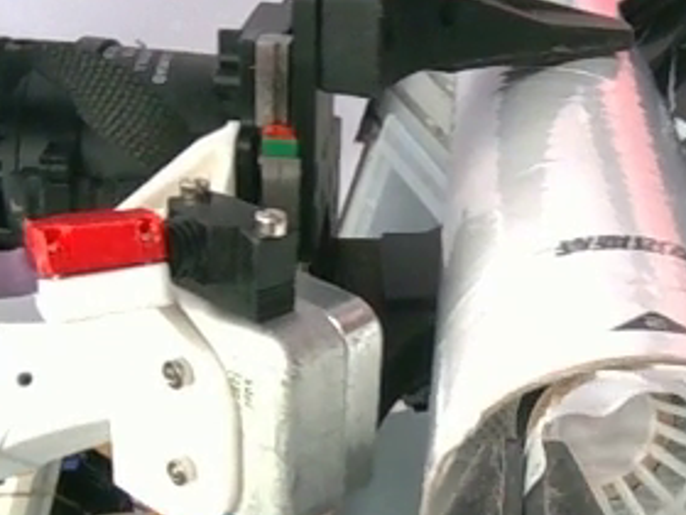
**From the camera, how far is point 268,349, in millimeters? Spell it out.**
One hundred seventy-seven millimetres

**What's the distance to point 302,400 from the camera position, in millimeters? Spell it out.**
One hundred eighty millimetres

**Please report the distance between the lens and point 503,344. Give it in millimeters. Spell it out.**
One hundred sixty-five millimetres

